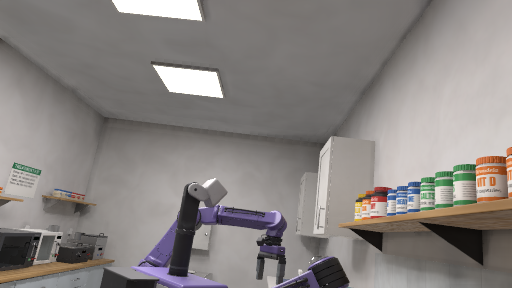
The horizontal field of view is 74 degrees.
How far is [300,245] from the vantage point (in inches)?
171.91

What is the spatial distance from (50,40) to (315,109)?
2.50 meters

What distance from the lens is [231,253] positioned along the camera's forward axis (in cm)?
435.2

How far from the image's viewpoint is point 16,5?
94.54 inches

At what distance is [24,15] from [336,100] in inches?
104.53

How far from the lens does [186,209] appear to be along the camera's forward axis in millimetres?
1110

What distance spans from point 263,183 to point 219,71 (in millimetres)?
2019

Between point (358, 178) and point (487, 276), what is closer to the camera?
point (487, 276)

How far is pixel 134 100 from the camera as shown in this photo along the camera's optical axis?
4013 mm

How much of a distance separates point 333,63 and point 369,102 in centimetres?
49.7

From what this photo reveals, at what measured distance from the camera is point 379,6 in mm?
1936

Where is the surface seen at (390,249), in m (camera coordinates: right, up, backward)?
(0.791, -0.621, -1.998)

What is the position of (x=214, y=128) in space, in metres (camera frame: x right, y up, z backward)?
(-0.575, 0.215, -4.703)

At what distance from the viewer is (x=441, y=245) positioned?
56.85 inches

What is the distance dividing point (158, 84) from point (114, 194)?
193.1cm

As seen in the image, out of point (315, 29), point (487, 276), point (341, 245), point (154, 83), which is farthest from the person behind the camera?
point (154, 83)

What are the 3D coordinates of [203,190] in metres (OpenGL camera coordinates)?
(-0.175, -0.155, -1.130)

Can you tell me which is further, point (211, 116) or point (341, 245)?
point (211, 116)

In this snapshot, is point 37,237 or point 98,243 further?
point 98,243

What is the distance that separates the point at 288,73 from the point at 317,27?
2.272ft

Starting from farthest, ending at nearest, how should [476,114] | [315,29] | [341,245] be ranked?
[341,245] > [315,29] > [476,114]

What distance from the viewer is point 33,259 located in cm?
299.6

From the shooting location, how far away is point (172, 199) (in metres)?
4.54
